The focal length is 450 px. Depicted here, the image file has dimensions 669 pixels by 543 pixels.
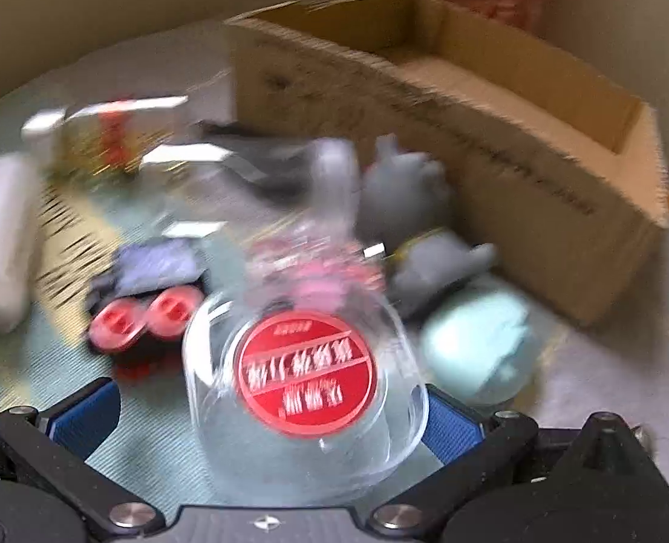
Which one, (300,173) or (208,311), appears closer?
(208,311)

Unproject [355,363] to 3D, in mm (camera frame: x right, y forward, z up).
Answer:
(6, 125, -26)

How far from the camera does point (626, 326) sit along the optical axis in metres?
0.231

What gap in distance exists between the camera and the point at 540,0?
76.3 centimetres

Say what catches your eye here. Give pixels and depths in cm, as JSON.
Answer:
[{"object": "red round label", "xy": [302, 392], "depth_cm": 11.5}]

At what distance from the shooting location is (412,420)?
0.117 meters

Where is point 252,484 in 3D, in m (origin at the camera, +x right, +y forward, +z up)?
(-0.020, 0.105, -0.054)

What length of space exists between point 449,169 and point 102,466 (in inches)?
7.83

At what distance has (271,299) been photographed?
135 millimetres

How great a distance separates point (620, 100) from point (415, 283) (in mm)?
313

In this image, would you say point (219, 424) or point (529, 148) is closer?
point (219, 424)

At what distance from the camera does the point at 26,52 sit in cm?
33.4

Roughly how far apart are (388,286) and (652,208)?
0.472ft

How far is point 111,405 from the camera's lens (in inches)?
4.45

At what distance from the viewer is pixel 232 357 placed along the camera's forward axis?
119 mm

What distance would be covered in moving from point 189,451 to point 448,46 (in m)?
0.412

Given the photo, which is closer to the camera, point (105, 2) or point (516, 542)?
point (516, 542)

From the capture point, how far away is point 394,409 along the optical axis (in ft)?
0.391
